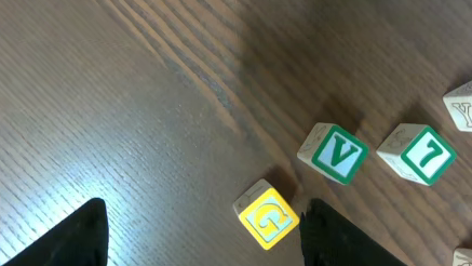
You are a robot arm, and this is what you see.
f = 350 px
Query: Sideways, where's the green-edged cube at (333, 150) compared to the fingertips? Answer in a sentence.
Result: The side offset from the fingertips to the green-edged cube at (333, 150) works out to 9 centimeters to the right.
Query: In the approach direction, what's the distance between the fingertips and the green-edged cube at (333, 150)? Answer in a sentence.
Result: The fingertips would draw even with the green-edged cube at (333, 150) after a forward move of 12 centimeters.
Query: Sideways adjustment for the yellow cube at (268, 217)? Answer in a sentence.
Result: The left/right gap between the gripper fingers and the yellow cube at (268, 217) measures 4 centimeters to the right.
Query: What's the approach-axis offset to the yellow cube at (268, 217) from the fingertips? Answer in a sentence.
Result: The approach depth from the fingertips to the yellow cube at (268, 217) is about 10 centimeters.
